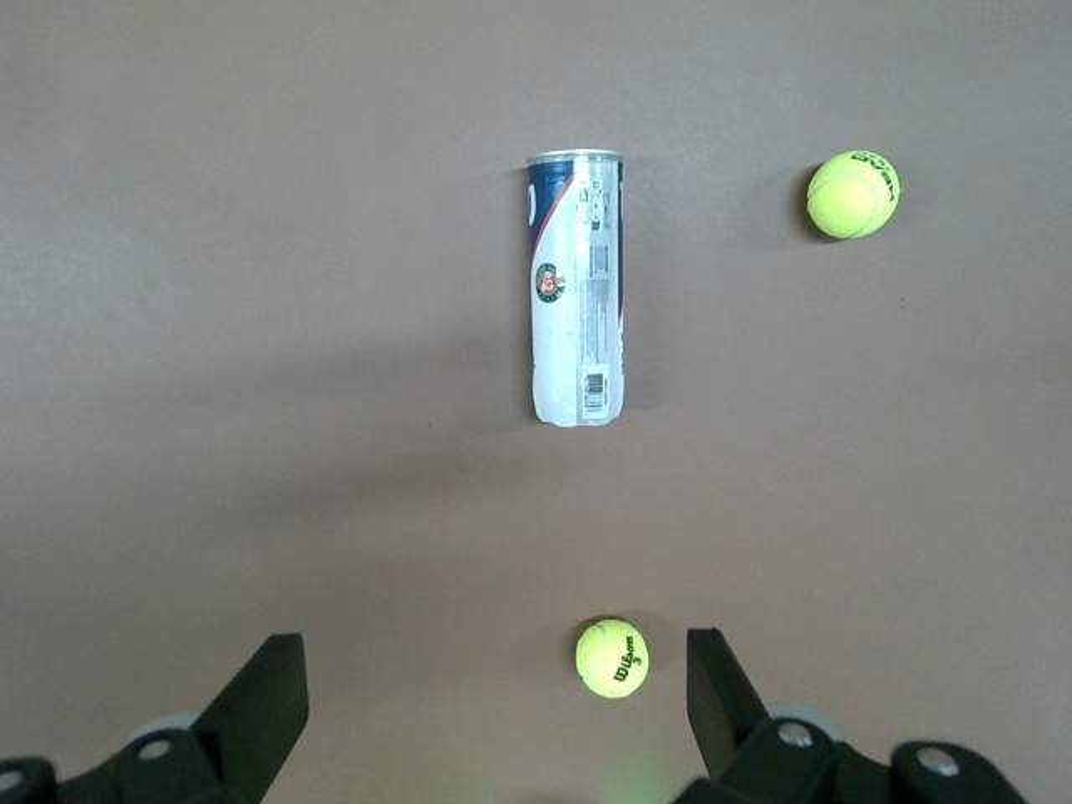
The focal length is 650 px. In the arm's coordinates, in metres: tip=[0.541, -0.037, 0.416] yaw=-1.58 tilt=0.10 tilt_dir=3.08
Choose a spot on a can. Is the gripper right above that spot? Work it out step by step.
Can: pixel (575, 185)
Going straight down, the gripper lands at: (525, 370)
Error right in the image ≈ 0.040 m
Error up in the image ≈ 0.147 m
Image right, in the arm's axes = (cos(yaw), sin(yaw)) = (cos(-1.58), sin(-1.58)) = (-0.009, -1.000)
Image up, in the arm's axes = (-sin(yaw), cos(yaw)) = (1.000, -0.009)
Move = error right × image right + error up × image up = 0.040 × (-0.009, -1.000) + 0.147 × (1.000, -0.009) = (0.147, -0.041) m
Target = tip + move = (0.541, -0.037) + (0.147, -0.041) = (0.688, -0.078) m
Length of the move = √(0.147² + (-0.041)²) = 0.153 m
Lined up (within 0.02 m)? 0.153 ≥ 0.02, so no
